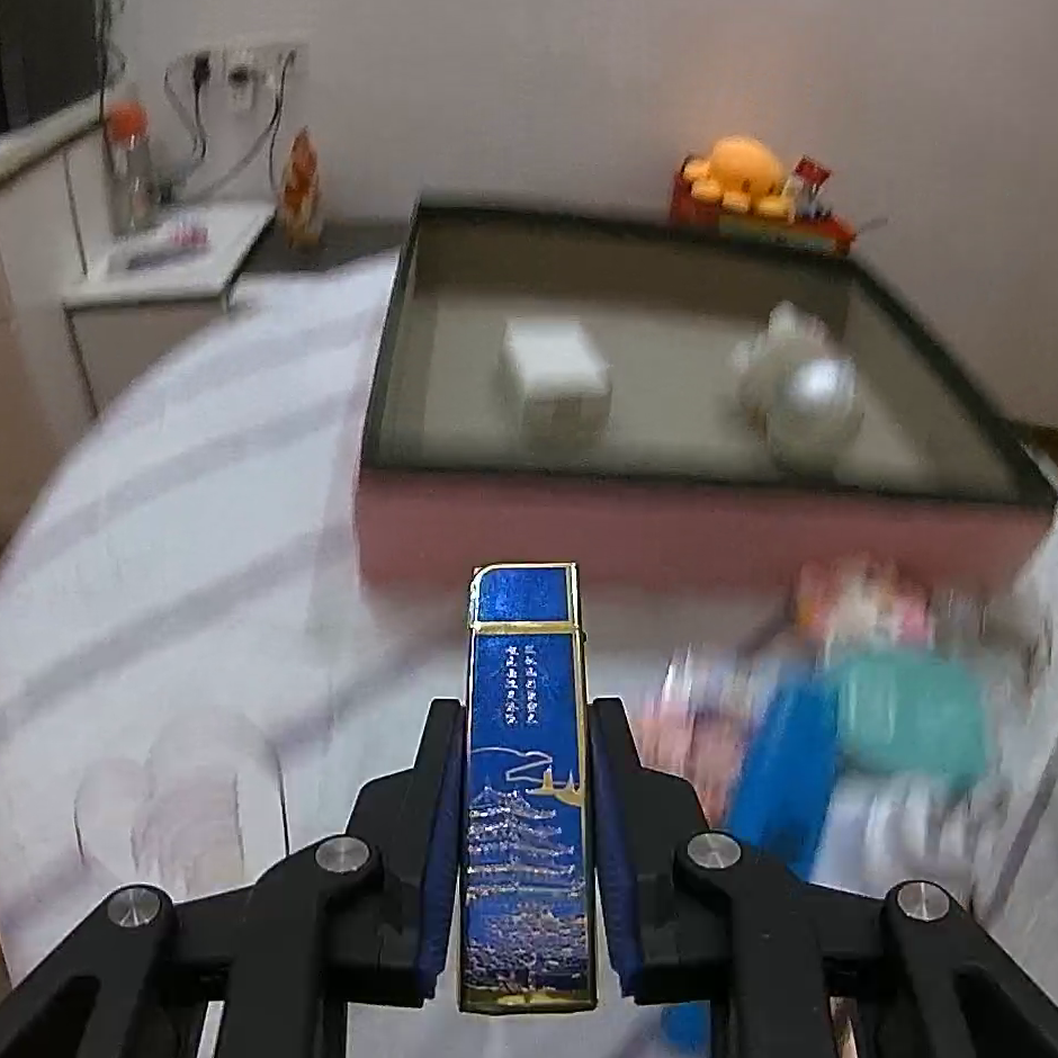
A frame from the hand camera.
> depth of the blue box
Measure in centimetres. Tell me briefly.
Roughly 8.5 centimetres from the viewpoint.
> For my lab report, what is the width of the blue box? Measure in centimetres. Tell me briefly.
About 1.7 centimetres, judging by the image.
